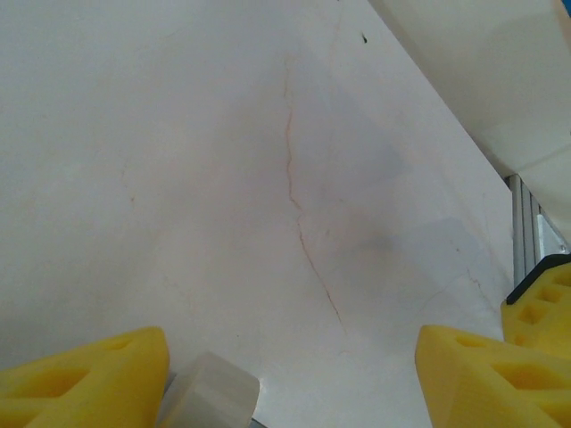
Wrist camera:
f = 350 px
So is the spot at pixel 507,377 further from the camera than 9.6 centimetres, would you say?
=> No
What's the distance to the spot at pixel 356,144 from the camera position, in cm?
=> 26.8 centimetres
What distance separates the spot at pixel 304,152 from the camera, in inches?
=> 9.0 inches
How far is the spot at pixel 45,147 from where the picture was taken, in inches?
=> 5.3 inches
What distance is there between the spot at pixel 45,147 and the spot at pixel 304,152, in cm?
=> 14.2 centimetres
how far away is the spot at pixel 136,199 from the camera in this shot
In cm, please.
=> 15.1 centimetres
